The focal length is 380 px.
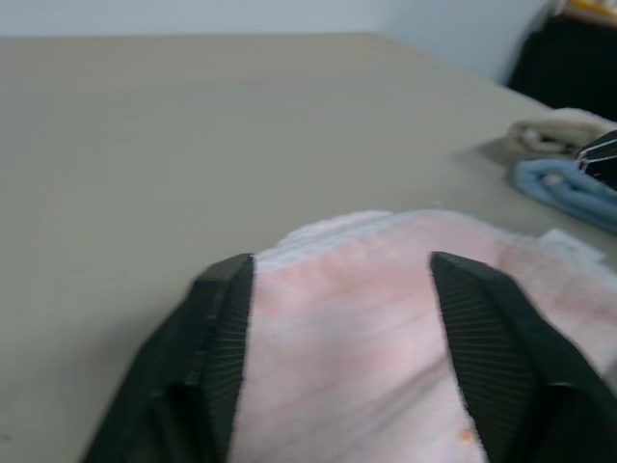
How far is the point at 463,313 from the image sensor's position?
8.5 cm

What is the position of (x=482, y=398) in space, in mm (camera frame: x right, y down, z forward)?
(34, 33, 75)

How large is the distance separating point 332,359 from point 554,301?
0.134 meters

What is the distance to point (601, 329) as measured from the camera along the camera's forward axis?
19.4 cm

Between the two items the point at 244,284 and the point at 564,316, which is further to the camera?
the point at 564,316

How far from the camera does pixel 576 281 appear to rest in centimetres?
20.5

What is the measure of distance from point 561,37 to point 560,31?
0.016 m

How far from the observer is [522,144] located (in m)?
0.396

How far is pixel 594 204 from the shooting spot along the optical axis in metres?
0.339

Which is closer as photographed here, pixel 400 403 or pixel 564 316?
pixel 400 403

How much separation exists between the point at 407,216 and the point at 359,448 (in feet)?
0.410

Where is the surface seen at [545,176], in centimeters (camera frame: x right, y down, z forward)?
(23.0, -5.6, 36.6)

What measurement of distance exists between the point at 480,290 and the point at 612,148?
12.5 cm

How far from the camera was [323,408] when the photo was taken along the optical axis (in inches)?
5.82

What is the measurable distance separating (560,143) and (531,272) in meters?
0.238

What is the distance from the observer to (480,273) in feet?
0.263

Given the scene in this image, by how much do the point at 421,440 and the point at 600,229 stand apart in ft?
0.999

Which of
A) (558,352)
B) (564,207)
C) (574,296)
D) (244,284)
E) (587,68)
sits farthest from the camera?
(587,68)

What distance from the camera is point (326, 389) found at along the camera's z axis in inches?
5.98

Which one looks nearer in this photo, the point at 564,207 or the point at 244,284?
the point at 244,284

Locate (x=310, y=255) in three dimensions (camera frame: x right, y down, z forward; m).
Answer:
(0.001, 0.010, 0.182)

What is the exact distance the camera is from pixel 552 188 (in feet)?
1.180

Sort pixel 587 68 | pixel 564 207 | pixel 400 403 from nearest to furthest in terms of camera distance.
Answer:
pixel 400 403, pixel 564 207, pixel 587 68
